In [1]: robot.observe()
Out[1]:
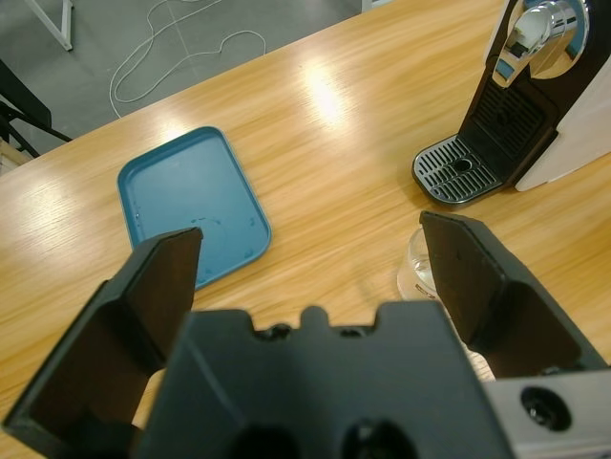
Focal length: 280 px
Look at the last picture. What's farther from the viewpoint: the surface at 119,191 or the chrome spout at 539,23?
I'd go with the surface at 119,191.

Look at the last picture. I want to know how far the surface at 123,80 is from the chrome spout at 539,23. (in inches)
They're about 87.5 inches apart.

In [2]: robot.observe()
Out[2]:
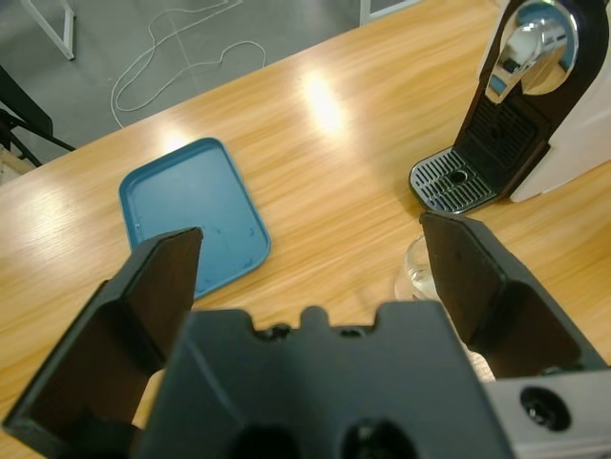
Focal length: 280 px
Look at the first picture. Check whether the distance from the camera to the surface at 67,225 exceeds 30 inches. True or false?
false

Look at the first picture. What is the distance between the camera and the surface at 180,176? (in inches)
Its depth is about 16.1 inches.

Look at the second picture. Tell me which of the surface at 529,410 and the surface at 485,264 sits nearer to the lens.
Closer: the surface at 529,410

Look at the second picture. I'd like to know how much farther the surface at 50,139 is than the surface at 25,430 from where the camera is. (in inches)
The surface at 50,139 sits 47.6 inches further back.

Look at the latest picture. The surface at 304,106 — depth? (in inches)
17.8 inches.

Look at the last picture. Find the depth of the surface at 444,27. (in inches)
Close to 19.0 inches.

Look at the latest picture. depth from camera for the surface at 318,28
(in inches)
It's about 68.2 inches away.

